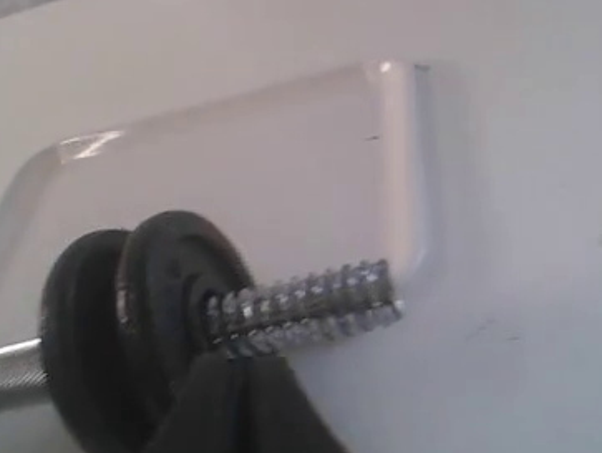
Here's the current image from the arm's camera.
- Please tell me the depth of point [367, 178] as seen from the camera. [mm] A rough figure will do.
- About 450 mm.
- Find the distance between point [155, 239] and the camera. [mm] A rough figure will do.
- It's about 267 mm away.
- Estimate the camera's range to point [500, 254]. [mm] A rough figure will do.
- 383 mm or so.
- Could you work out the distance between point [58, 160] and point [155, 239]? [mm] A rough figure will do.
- Best guess: 324 mm.
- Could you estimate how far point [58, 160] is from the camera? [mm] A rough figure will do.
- I'd estimate 562 mm.
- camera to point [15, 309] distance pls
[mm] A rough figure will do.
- Its depth is about 449 mm.
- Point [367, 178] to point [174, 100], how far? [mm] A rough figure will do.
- roughly 193 mm
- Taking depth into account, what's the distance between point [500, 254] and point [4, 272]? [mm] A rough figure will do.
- Straight line: 284 mm.
